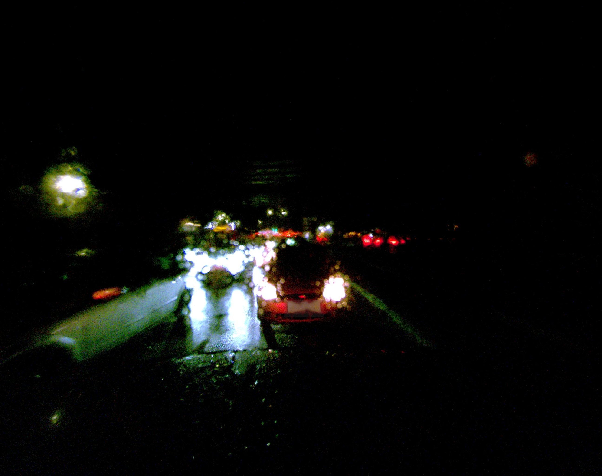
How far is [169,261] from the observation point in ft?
14.0

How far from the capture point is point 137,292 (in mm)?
3079

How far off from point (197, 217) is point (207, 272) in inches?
767

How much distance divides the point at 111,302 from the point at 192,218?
23741mm

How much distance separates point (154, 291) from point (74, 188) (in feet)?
42.2

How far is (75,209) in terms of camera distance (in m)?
11.2

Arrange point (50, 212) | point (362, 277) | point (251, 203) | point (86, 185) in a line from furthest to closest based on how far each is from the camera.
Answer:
1. point (251, 203)
2. point (86, 185)
3. point (50, 212)
4. point (362, 277)

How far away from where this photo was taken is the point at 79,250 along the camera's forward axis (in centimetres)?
1141

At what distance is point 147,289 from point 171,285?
525 mm

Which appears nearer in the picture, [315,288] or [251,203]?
[315,288]

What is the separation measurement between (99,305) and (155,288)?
1.18m

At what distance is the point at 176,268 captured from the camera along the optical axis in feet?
14.7

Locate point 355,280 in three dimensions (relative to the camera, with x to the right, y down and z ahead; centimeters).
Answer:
(186, 140, 742)

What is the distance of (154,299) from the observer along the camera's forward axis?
3.42 m

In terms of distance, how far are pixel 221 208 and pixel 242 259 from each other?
16846mm

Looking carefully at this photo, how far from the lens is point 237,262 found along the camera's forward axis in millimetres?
8507

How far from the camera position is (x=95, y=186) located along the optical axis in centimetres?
1325

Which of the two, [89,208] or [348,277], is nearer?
[348,277]

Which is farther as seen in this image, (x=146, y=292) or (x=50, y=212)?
(x=50, y=212)

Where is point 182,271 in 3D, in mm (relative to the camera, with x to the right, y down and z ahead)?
(-2521, 643, 4440)

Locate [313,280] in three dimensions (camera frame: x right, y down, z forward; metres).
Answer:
(0.21, 0.76, 3.96)

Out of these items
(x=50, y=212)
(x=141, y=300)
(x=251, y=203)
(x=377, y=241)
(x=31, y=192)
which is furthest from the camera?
(x=377, y=241)

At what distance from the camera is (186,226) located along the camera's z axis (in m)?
22.4
